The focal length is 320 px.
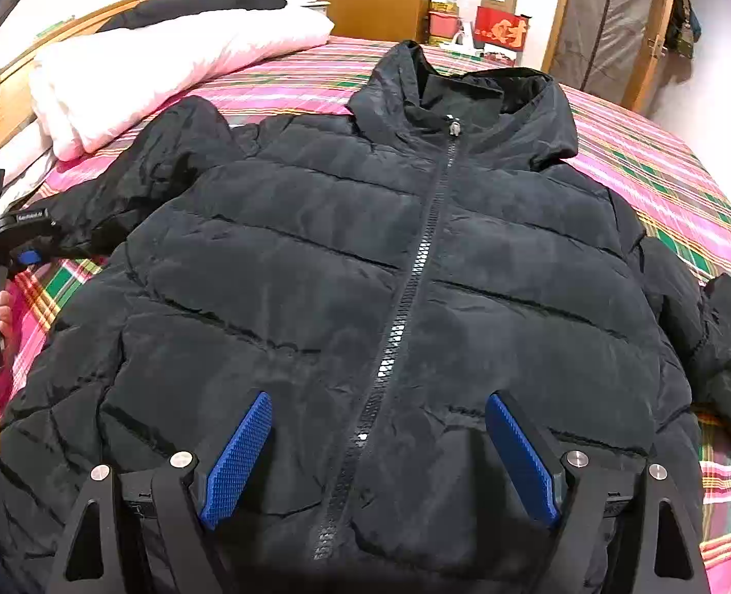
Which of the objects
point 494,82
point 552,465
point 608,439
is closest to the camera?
point 552,465

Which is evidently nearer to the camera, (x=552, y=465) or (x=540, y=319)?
(x=552, y=465)

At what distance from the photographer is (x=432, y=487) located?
116 mm

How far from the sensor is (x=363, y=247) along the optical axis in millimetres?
204

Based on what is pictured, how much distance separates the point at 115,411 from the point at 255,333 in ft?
0.320

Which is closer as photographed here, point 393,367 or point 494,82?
point 393,367

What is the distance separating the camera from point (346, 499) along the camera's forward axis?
11.4 centimetres

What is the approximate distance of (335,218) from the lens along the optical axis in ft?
0.710

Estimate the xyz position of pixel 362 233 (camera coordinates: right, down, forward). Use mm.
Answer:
(-2, -42, 210)

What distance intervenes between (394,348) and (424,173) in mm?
164

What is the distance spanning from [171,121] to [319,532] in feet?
1.178

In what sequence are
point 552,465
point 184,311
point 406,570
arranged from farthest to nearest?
point 184,311 > point 406,570 > point 552,465

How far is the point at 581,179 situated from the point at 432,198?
0.584 ft

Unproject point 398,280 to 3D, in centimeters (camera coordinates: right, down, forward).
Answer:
(2.0, -1.0, 19.0)

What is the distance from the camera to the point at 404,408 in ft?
0.461

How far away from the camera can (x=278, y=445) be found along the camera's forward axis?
0.415 ft

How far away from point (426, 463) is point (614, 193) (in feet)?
1.077

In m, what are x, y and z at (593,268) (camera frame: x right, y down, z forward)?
(0.173, -0.023, 0.193)

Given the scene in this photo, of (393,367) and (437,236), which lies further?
(437,236)

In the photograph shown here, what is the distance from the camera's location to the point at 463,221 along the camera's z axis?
0.221 m

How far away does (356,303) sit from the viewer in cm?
17.8

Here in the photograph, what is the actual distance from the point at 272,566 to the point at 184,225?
0.226 m

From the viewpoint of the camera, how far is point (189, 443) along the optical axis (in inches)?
4.78
